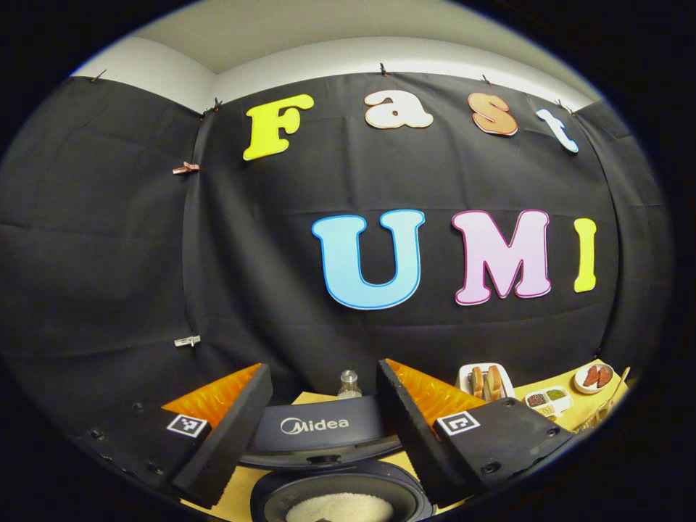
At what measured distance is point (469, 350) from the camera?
1.934ft

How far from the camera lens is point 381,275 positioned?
2.139ft

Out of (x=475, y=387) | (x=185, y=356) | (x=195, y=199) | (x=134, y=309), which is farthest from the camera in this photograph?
(x=195, y=199)

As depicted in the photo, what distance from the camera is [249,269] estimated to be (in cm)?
70.1

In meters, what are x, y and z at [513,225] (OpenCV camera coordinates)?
(0.513, -0.126, 0.571)

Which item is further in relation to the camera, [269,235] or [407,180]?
[269,235]

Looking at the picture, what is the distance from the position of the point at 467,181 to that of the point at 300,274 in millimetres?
616

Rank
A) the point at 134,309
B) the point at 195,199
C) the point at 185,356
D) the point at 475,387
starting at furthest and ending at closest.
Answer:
the point at 195,199
the point at 185,356
the point at 134,309
the point at 475,387

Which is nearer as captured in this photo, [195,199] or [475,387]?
[475,387]

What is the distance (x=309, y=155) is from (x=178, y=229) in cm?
56.8

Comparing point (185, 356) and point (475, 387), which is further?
point (185, 356)

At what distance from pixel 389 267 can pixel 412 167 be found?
0.35m

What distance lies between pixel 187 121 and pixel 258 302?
992 mm

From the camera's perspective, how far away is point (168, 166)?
0.62m

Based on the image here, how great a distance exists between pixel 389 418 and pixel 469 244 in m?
0.62

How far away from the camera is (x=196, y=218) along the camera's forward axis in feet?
2.39

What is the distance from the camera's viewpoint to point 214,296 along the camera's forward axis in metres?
0.71

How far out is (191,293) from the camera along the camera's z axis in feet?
2.25

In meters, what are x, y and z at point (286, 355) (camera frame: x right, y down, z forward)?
(-0.194, 0.351, 0.678)

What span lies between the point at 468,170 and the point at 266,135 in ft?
2.39

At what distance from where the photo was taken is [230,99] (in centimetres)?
79.4

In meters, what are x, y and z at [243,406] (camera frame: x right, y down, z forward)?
(-0.049, 0.081, 0.084)

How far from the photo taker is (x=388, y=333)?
0.64 m
